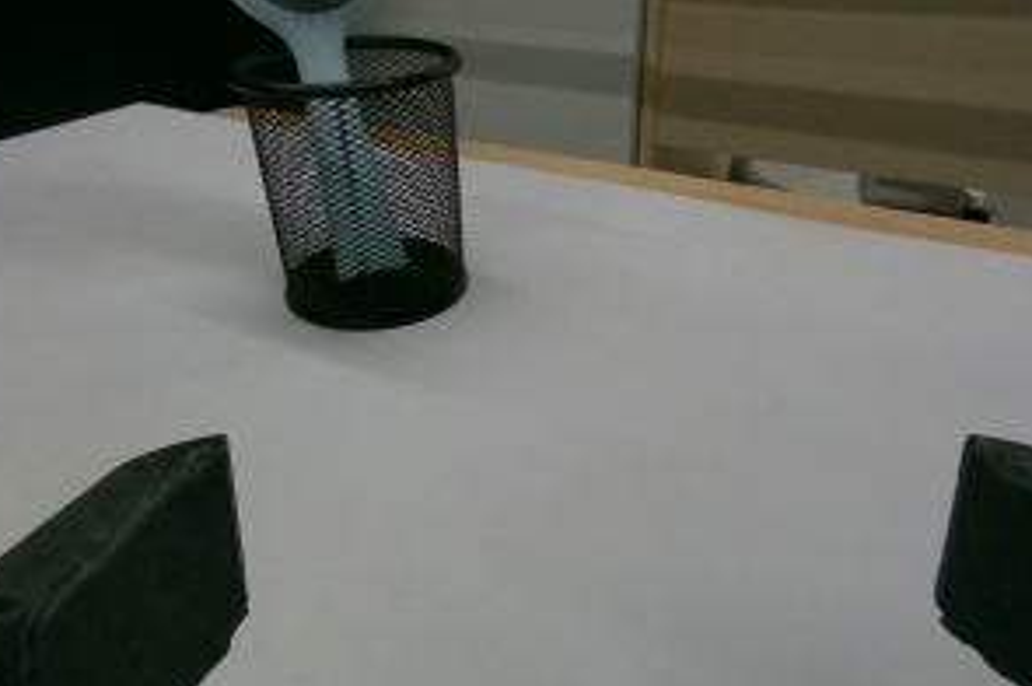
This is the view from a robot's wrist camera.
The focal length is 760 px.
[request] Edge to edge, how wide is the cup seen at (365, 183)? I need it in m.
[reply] About 0.076 metres.
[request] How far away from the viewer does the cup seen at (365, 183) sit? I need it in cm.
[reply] About 28.6 centimetres.
